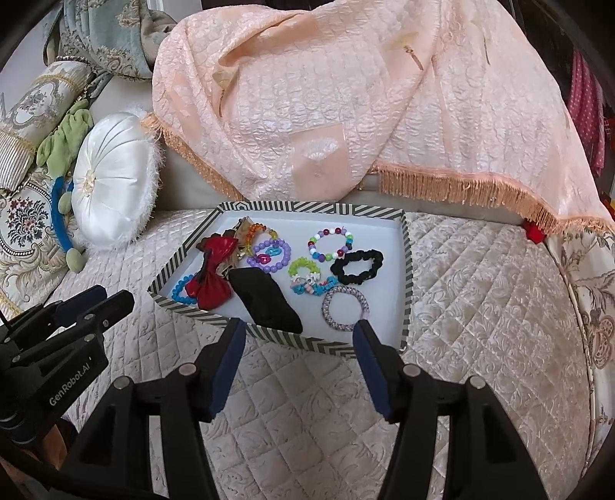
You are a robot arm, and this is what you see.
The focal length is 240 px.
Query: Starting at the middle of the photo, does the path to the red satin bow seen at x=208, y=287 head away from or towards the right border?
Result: away from
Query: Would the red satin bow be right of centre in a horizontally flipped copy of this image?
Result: yes
